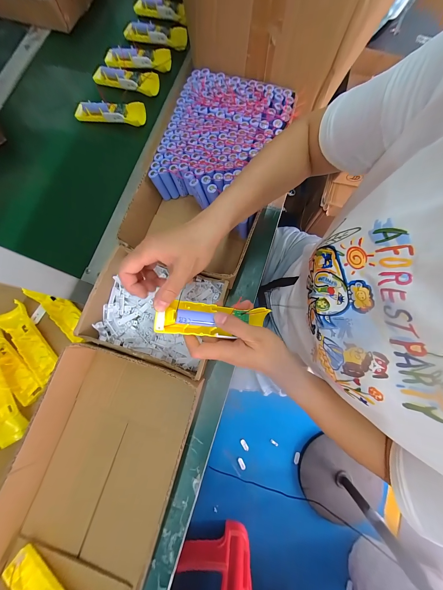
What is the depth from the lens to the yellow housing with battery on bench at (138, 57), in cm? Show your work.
Opposite edges: (105, 57), (171, 61)
Actual span across the line of sight ≈ 15.8 cm
Span in the image = √((171 - 105)² + (61 - 57)²) = 66 px
Focal length ≈ 210 px
Distance = focal length · actual span / span in the image = 210 · 15.8 / 66 = 50.3 cm
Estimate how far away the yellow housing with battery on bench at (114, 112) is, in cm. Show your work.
Opposite edges: (74, 114), (146, 114)
Actual span across the line of sight ≈ 16.5 cm
Span in the image = 146 - 74 = 72 px
Distance = focal length · actual span / span in the image = 210 · 16.5 / 72 = 48.1 cm
